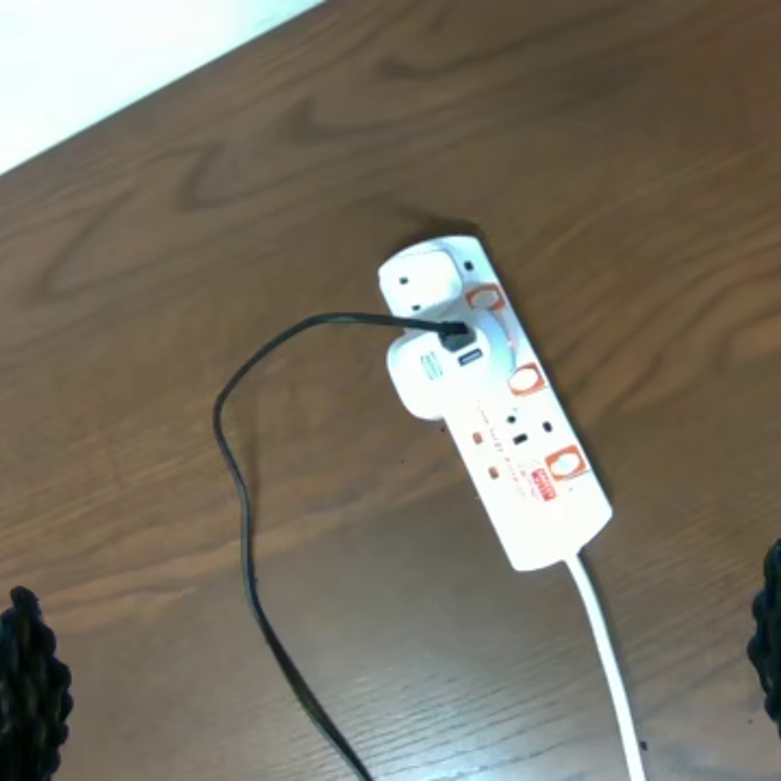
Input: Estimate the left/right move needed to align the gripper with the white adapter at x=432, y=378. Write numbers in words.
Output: Right by twenty-five millimetres.
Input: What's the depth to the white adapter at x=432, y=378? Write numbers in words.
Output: Three hundred ninety-five millimetres.
